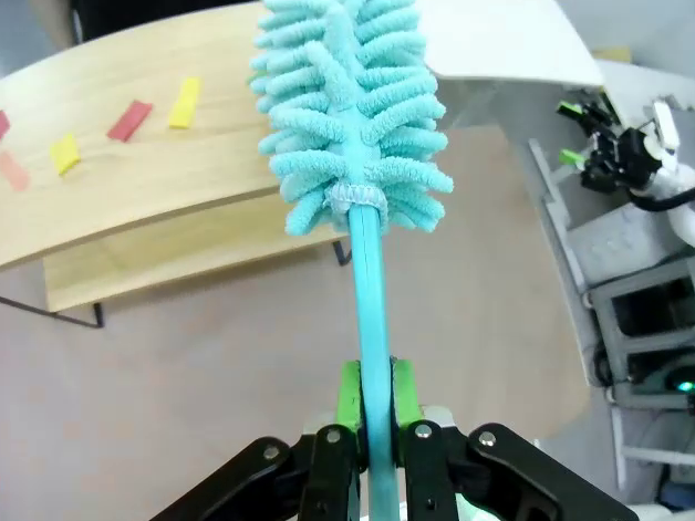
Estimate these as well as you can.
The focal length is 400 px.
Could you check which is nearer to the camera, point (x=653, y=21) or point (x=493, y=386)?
point (x=493, y=386)
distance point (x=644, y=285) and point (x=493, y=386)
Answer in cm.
approx. 130.2 cm
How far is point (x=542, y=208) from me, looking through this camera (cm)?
approx. 190.7 cm
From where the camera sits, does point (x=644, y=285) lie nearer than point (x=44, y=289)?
nope
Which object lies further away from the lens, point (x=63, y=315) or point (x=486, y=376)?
point (x=486, y=376)
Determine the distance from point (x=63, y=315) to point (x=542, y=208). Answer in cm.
approx. 204.6 cm
